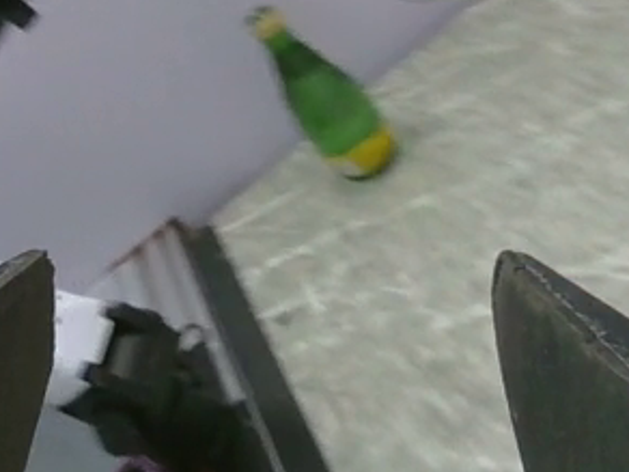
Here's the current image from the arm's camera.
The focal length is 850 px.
does the camera sit more than 30 centimetres from point <102, 427>
Answer in JSON.
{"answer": true}
What's the distance to point <80, 460> from the camera position in centimeters? Round it. Answer in JSON.
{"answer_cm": 77}
depth from camera for point <72, 350>
[centimeters] Round it. Answer in JSON.
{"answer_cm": 58}
Quick one: point <541, 244> nearer the lens than point <171, 113>? Answer in JSON.
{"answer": true}
What distance separates point <222, 460> from the camera in centimeters? Round it. Answer in JSON.
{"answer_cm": 67}
